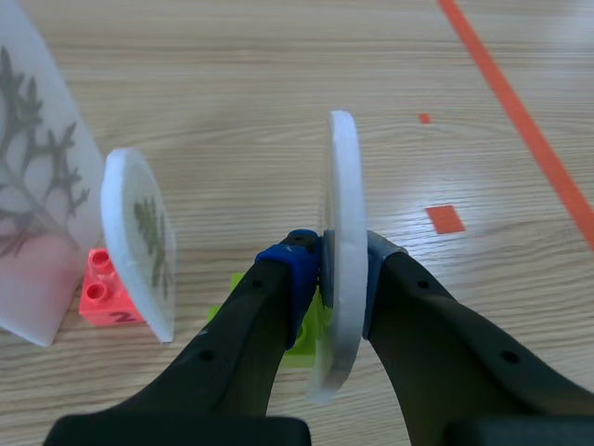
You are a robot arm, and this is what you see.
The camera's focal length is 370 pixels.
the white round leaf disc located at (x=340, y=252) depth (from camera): 0.096 metres
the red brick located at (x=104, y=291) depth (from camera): 0.155 metres
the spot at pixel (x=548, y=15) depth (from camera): 0.378 metres
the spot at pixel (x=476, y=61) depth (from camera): 0.319 metres
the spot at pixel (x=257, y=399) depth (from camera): 0.096 metres
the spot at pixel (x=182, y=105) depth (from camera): 0.249 metres
